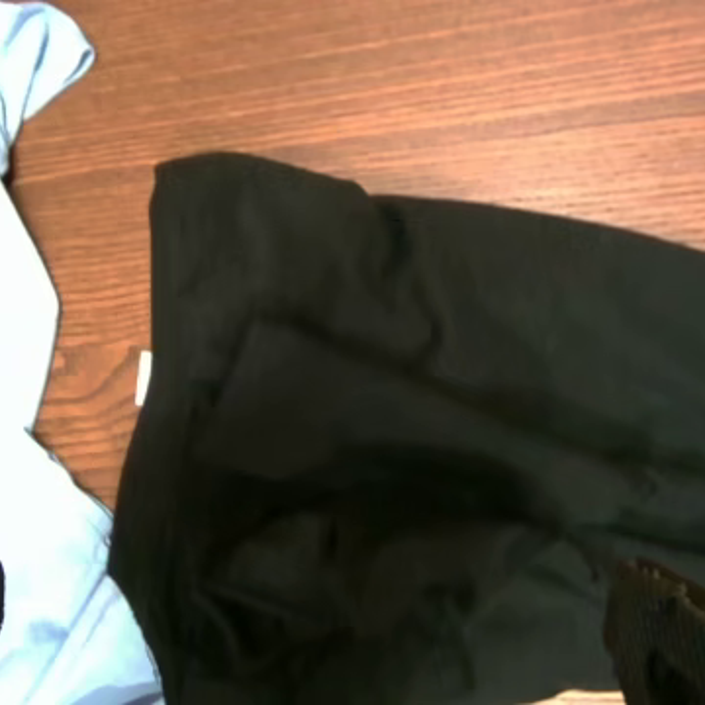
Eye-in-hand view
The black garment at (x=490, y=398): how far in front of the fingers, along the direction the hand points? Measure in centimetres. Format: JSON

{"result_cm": 18.4}

